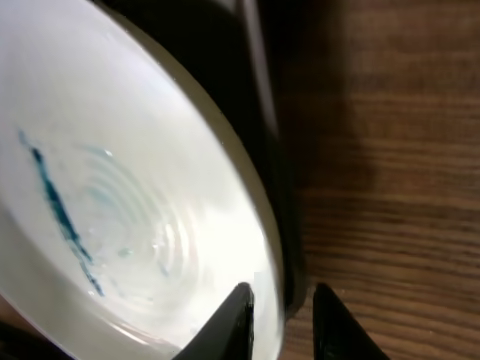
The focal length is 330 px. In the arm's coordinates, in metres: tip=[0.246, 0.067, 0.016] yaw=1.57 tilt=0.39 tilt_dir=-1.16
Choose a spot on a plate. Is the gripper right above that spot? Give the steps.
Plate: pixel (120, 220)
Going straight down, the gripper lands at: (311, 232)
Gap right in the picture: about -0.080 m
Gap up in the picture: about -0.009 m, after correcting for the viewing angle (in raw pixels, the point is above the landing spot)
Picture right, in the arm's axes = (cos(yaw), sin(yaw)) = (cos(1.57), sin(1.57)) = (0.001, 1.000)
Picture up, in the arm's axes = (-sin(yaw), cos(yaw)) = (-1.000, 0.001)
Move = gap right * picture right + gap up * picture up = -0.080 * (0.001, 1.000) + (-0.009) * (-1.000, 0.001) = (0.009, -0.080) m
Goal = tip + move = (0.246, 0.067) + (0.009, -0.080) = (0.255, -0.013) m
Length of the move = sqrt(0.009^2 + (-0.080)^2) = 0.081 m
Lined up (within 0.02 m)? 0.081 >= 0.02, so no
